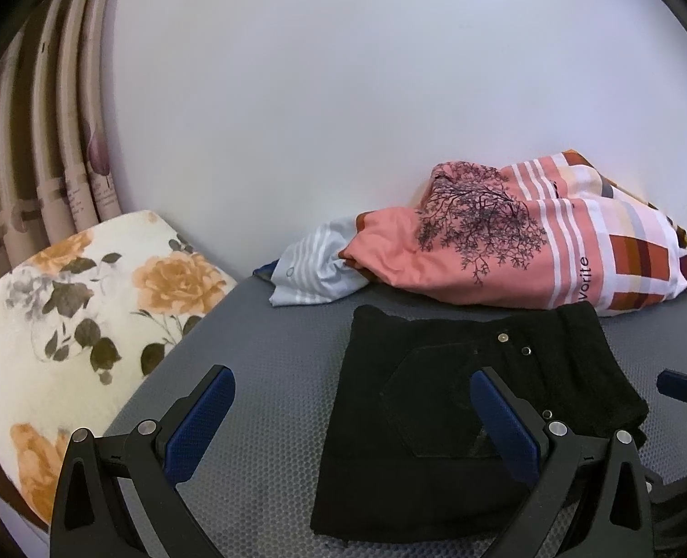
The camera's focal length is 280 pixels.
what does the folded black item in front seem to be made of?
dark fabric, maybe denim

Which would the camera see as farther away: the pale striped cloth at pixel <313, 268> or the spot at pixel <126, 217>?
The spot at pixel <126, 217>.

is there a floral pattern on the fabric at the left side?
yes, it has big orange-yellow flowers with dark leaves on a cream background.

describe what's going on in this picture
a folded black garment lies on a grey textured surface, with a bunched-up pink patterned cloth and a pale striped one behind it against a plain wall. a floral fabric and some brown curtains are on the left. black gripper fingers with blue pads reach in from the bottom.

